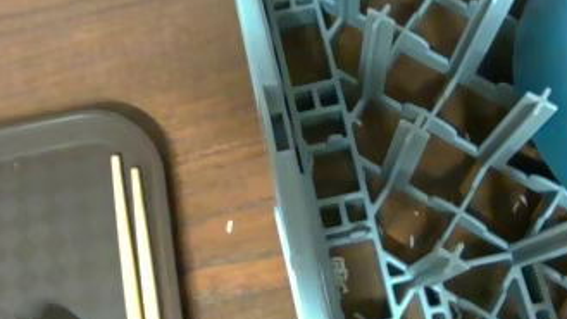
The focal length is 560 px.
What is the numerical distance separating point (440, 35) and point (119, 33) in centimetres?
19.8

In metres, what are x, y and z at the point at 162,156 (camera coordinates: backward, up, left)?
(-0.329, 0.002, 0.071)

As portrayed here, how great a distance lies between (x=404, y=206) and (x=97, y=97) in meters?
0.194

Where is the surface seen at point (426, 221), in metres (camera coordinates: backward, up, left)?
(-0.302, -0.034, -0.078)

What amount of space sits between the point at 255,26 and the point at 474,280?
167 millimetres

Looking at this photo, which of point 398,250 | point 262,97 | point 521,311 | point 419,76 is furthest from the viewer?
point 419,76

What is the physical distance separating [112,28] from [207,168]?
0.114 metres

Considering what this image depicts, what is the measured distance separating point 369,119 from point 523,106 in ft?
0.330

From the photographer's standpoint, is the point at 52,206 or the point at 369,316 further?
the point at 52,206

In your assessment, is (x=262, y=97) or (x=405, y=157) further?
(x=405, y=157)

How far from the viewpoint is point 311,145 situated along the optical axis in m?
0.311

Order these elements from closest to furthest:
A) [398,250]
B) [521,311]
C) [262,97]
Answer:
[262,97] → [521,311] → [398,250]

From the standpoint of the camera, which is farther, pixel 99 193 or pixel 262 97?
pixel 99 193

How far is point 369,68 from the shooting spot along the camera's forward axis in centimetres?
28.0

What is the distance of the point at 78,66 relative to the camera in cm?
35.0

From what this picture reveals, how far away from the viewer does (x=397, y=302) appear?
0.283 meters

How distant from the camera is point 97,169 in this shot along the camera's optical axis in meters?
0.325

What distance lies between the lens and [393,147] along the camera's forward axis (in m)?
0.274

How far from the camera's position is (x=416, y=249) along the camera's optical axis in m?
0.299

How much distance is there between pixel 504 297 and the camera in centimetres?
27.2

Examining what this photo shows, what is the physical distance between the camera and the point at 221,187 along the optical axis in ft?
1.052

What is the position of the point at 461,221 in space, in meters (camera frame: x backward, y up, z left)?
(-0.282, -0.031, -0.090)

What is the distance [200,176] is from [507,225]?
0.561ft
